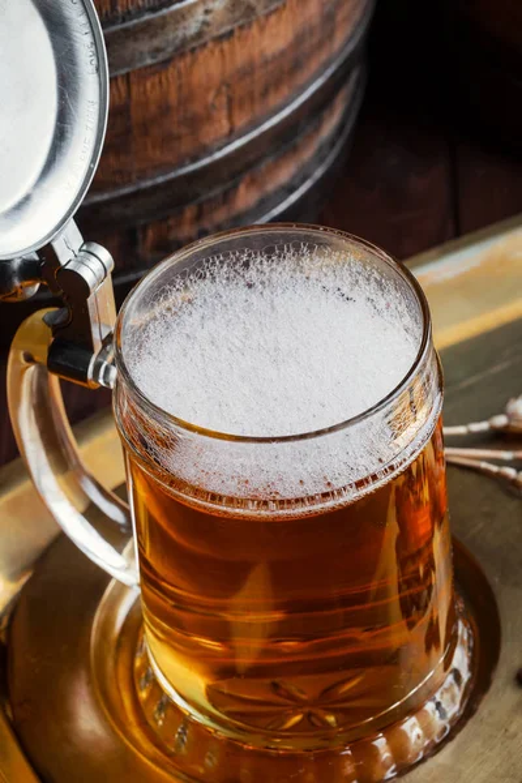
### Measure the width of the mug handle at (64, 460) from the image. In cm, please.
Probably around 1.6 cm.

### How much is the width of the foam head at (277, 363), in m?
Around 0.080 m, I'd say.

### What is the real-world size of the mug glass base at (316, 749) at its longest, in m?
Looks like 0.091 m.

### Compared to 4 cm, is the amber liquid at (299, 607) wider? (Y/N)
Y

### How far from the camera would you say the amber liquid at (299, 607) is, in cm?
Somewhere near 52.0 cm.

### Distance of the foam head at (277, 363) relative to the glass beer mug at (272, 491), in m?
Roughly 0.043 m in a straight line.

